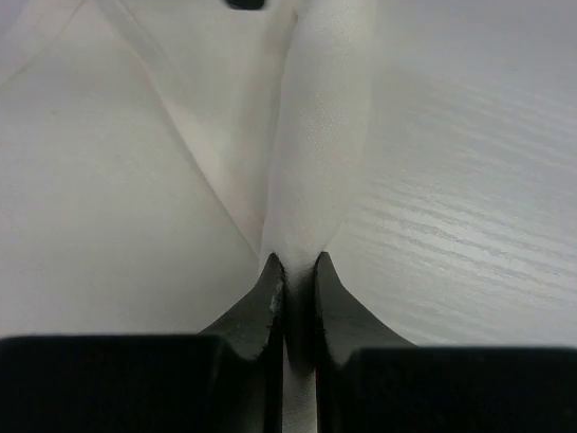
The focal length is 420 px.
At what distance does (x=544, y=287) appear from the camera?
0.520 ft

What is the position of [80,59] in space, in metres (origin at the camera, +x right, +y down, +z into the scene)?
(-0.093, -0.070, 0.186)

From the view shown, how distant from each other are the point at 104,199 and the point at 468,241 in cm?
15.2

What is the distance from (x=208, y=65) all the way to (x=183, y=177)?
0.051m

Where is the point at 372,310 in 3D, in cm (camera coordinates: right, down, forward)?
(3.3, 3.7, 16.3)

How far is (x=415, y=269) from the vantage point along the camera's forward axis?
0.536ft

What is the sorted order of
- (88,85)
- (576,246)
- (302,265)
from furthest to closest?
1. (88,85)
2. (576,246)
3. (302,265)

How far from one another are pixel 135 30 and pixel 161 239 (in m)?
0.096

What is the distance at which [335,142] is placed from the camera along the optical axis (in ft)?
0.508

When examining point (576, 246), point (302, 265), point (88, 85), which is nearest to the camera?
point (302, 265)

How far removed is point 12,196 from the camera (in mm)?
180

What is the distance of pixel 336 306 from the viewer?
0.098 m

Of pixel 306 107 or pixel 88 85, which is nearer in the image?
pixel 306 107

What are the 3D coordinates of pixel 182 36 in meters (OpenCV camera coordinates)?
(-0.047, -0.080, 0.184)

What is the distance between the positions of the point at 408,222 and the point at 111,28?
157 mm

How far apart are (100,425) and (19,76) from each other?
0.204 meters

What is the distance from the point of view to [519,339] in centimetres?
15.7

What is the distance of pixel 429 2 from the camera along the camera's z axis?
0.177 m

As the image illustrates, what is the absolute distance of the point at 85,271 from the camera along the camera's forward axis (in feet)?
0.569

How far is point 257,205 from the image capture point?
0.562ft

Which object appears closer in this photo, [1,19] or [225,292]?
[225,292]

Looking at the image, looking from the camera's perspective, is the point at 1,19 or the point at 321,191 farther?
the point at 1,19

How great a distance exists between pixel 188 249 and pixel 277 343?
10.4 cm
